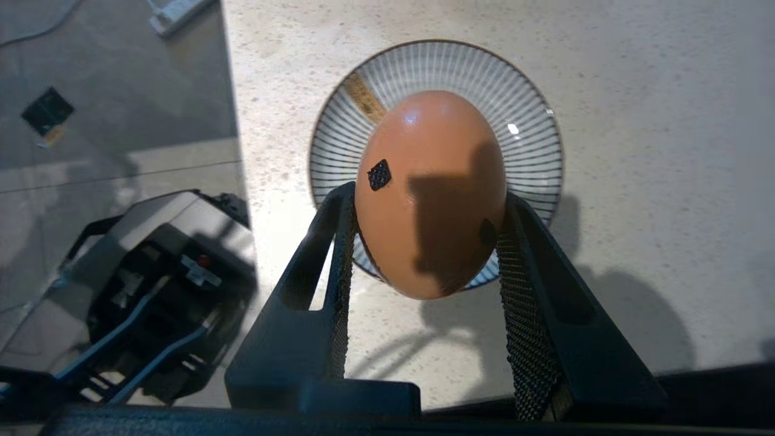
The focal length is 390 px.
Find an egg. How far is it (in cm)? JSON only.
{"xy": [431, 194], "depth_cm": 9.5}
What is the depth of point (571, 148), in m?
0.296
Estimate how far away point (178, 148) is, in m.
1.116
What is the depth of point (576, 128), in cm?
29.6
